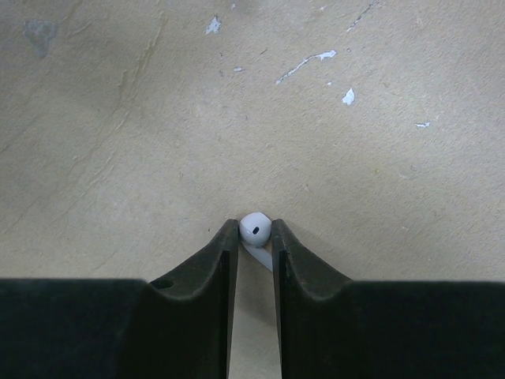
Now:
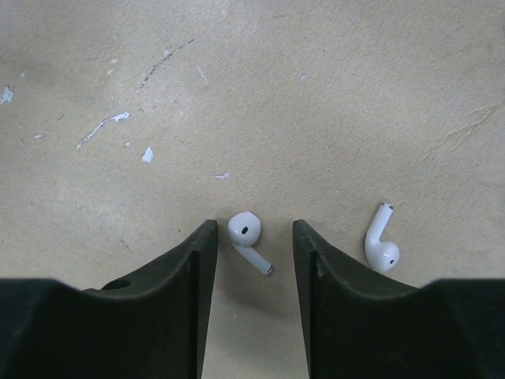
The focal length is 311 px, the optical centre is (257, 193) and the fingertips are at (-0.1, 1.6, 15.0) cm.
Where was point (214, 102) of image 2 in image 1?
[426, 46]
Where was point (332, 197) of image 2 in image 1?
out of view
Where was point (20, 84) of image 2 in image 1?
[228, 15]
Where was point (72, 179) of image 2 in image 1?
[265, 116]
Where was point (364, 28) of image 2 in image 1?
out of view
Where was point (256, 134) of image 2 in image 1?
[465, 84]
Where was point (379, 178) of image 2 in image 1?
out of view
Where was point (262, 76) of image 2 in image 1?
[481, 22]
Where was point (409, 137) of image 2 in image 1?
out of view
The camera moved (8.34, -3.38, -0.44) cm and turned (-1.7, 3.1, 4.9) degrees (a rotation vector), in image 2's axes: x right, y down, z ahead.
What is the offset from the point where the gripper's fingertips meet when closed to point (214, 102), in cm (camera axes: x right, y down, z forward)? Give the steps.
Same point in image 1: (426, 46)
Lens distortion: small
With the camera's turn undone = (426, 46) rotated by (1.7, -3.1, -4.9) degrees = (394, 26)
Disparity in x = 394 - 214 = 180 px
Pixels from centre = 394 - 257 = 137 px
Depth = (focal length * move right - pixels from centre * move ahead) / disparity = (311 * 8.34 - 137 * (-0.44)) / 180 = (2593.74 - (-60.28)) / 180 = 2654.02 / 180 = 14.7 cm
Right of the camera = (x - centre x) * depth / focal length = (214 - 257) * 14.7 / 311 = -2.0 cm
Down from the camera = (y - centre y) * depth / focal length = (102 - 193) * 14.7 / 311 = -4.3 cm
From the fingertips = (right, down, depth) - fingertips = (-2.0, -4.3, 14.7) - (-0.1, 1.6, 15.0) = (-1.9, -5.9, -0.3) cm
Between the fingers? no
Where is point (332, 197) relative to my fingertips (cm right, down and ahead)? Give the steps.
Same point in image 1: out of view, so can't triangulate
Depth by eye ≈ 15.2 cm
Right of the camera = (x - centre x) * depth / focal length = (332 - 257) * 15.2 / 311 = 3.7 cm
Down from the camera = (y - centre y) * depth / focal length = (197 - 193) * 15.2 / 311 = 0.2 cm
From the fingertips = (right, down, depth) - fingertips = (3.7, 0.2, 15.2) - (-0.1, 1.6, 15.0) = (3.8, -1.4, 0.2) cm
Between the fingers? maybe
